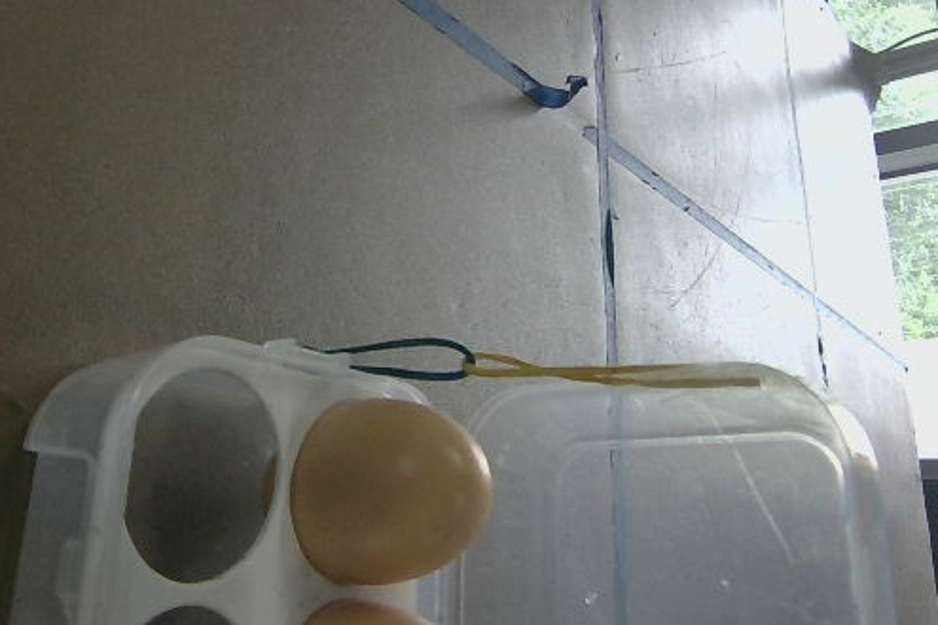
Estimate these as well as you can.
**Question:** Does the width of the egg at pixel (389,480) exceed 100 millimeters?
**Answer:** no

